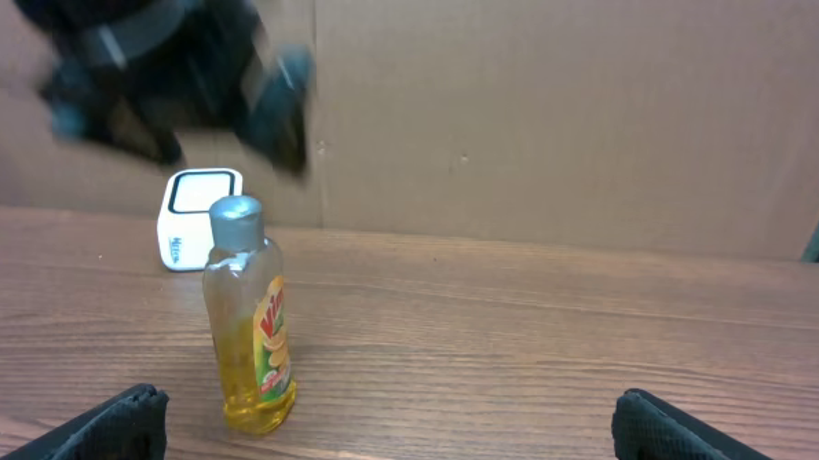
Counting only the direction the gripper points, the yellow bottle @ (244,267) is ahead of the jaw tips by 169 mm.
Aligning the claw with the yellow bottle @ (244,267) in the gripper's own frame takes 96 mm to the left and 54 mm down.
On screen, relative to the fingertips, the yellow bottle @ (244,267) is higher.
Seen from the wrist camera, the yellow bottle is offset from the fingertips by 96 mm to the left.
